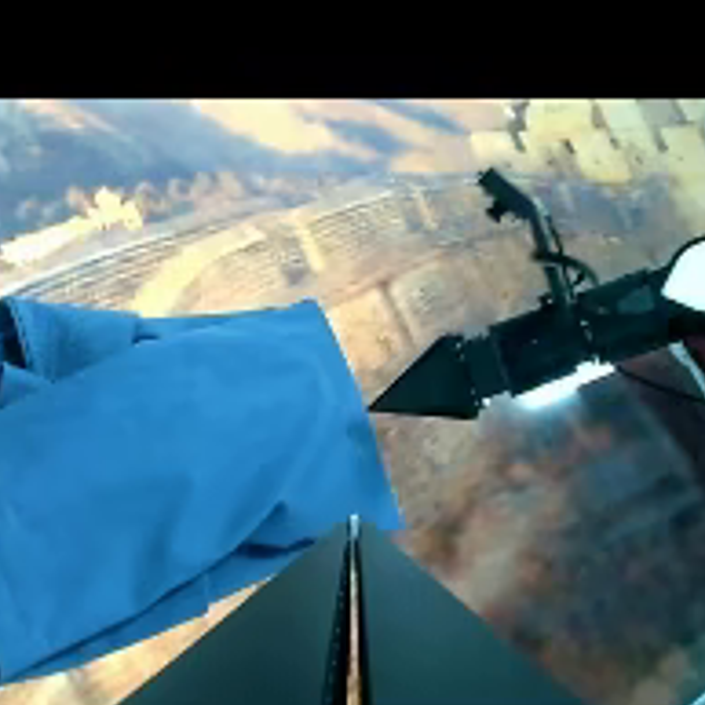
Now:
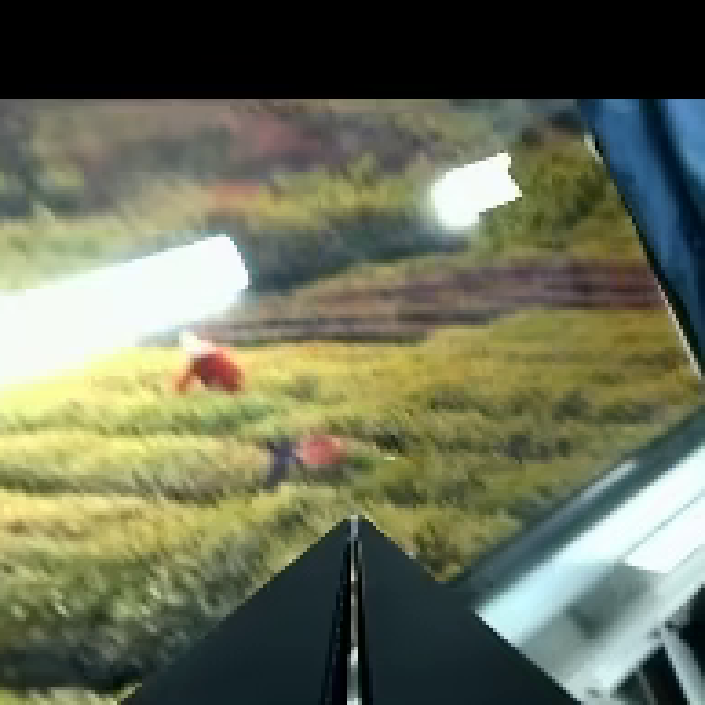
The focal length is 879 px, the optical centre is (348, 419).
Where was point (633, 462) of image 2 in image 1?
out of view
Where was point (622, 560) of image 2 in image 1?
out of view
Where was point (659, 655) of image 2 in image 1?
out of view
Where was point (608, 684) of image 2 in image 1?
out of view
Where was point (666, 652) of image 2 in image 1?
out of view
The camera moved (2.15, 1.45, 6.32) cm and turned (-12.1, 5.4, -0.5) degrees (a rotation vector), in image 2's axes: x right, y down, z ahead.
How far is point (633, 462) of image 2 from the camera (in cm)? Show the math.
Same point in image 1: out of view, so can't triangulate
Depth by eye ≈ 78.6 cm
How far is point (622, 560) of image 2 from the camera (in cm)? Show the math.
Same point in image 1: out of view, so can't triangulate
Depth by eye ≈ 75.9 cm
